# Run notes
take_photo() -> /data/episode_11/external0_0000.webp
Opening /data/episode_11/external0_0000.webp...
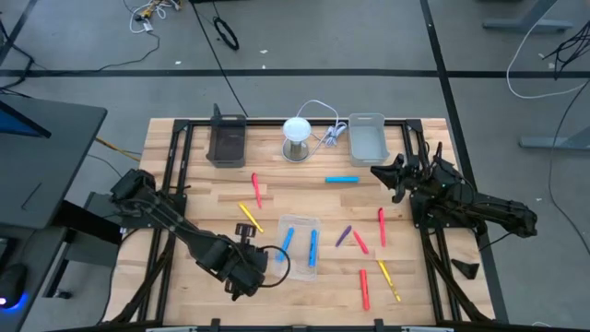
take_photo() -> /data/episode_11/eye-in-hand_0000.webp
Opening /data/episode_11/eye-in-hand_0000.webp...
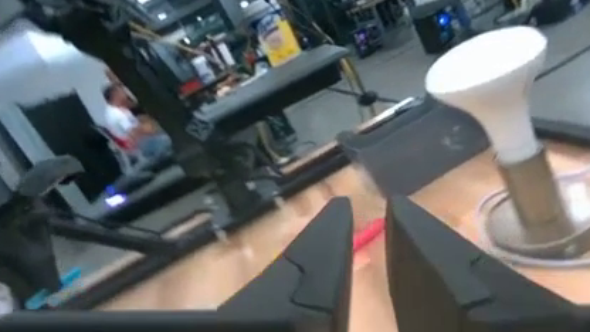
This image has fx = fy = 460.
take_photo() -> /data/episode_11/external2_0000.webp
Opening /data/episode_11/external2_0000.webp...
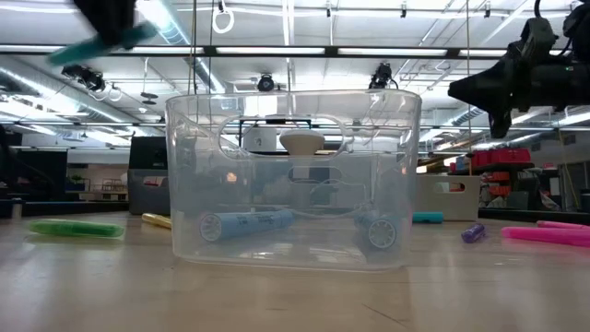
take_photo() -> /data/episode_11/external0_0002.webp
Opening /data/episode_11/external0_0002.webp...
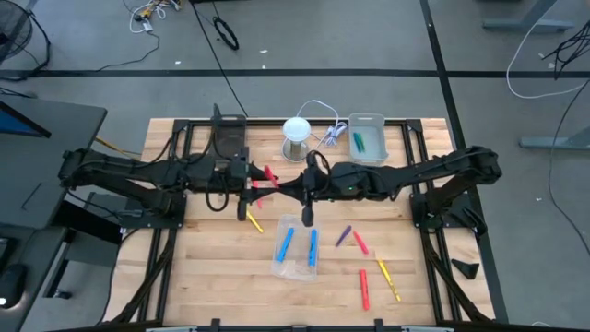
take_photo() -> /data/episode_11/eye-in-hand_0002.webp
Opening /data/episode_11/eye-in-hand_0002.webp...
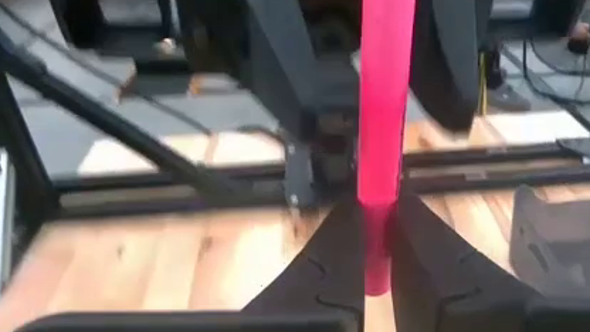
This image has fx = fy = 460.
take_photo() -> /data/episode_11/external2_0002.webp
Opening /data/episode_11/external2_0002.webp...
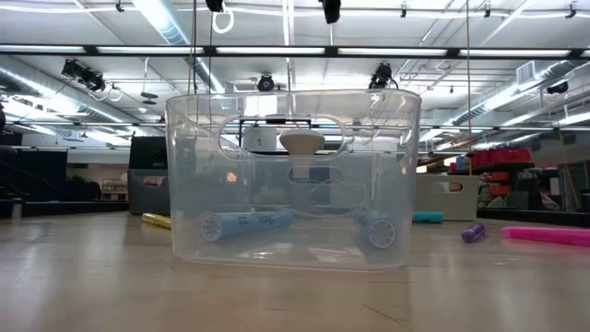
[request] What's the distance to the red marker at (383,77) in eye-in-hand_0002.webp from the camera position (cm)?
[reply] 8.6 cm.
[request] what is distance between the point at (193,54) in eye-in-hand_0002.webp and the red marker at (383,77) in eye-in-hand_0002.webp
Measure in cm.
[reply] Around 8.1 cm.
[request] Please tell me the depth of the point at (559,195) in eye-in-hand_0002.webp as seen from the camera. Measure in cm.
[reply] I'd estimate 56.1 cm.
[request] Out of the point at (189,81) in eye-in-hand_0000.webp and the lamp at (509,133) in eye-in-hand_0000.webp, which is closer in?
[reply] That's the lamp at (509,133) in eye-in-hand_0000.webp.
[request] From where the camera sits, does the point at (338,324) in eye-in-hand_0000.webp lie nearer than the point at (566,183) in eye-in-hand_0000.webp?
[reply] yes
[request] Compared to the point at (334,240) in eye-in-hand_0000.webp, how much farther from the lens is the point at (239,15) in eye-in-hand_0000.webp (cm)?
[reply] The point at (239,15) in eye-in-hand_0000.webp is farther by 107.7 cm.
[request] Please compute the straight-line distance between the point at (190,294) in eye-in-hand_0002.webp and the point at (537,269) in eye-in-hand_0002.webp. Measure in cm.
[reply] That's roughly 33.8 cm.
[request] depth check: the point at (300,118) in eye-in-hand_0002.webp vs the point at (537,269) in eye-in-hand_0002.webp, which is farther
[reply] The point at (537,269) in eye-in-hand_0002.webp is the more distant one.
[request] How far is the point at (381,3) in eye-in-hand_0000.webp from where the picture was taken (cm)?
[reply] I'd estimate 523.5 cm.
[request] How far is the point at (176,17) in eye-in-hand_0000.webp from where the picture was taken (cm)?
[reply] The point at (176,17) in eye-in-hand_0000.webp sits about 475.7 cm away.
